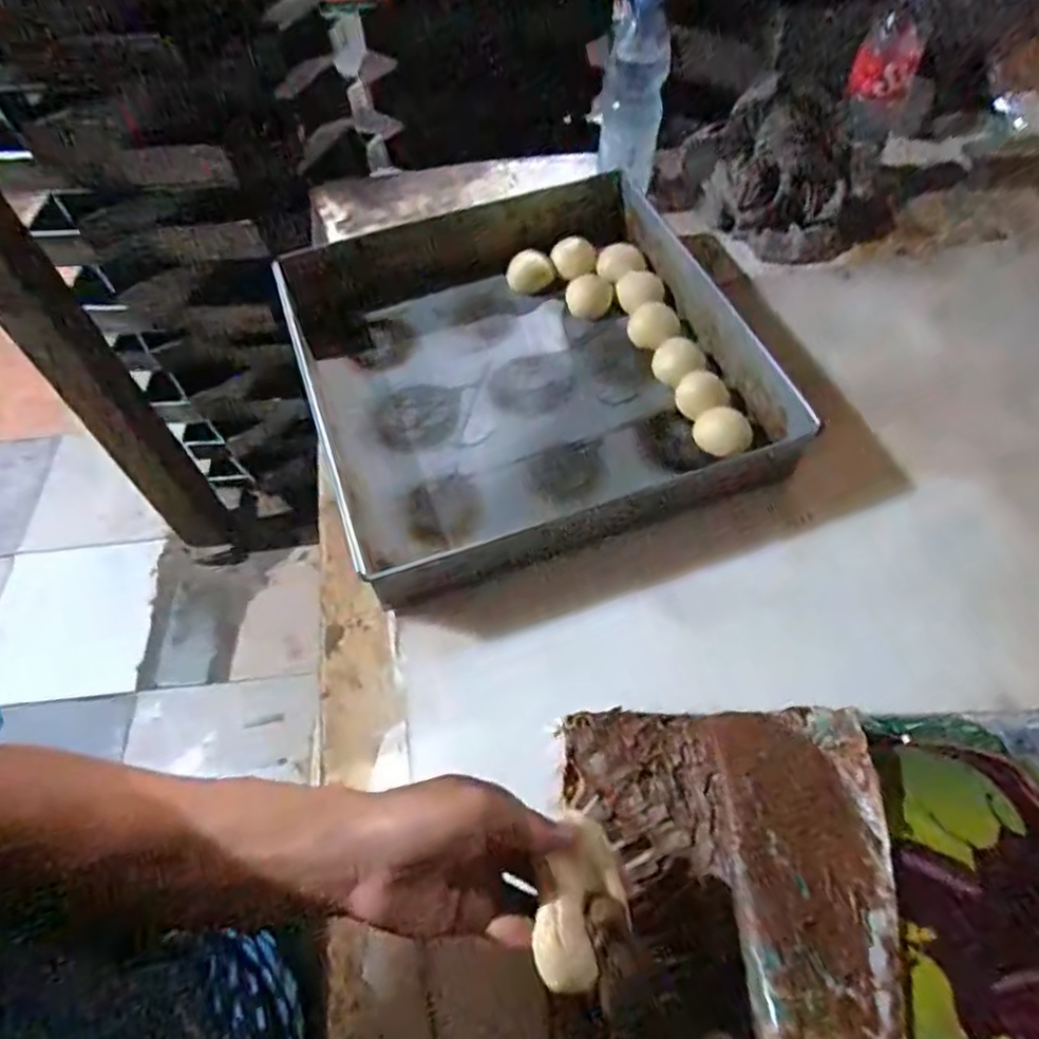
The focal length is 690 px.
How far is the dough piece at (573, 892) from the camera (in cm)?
36.9
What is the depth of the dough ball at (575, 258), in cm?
78.9
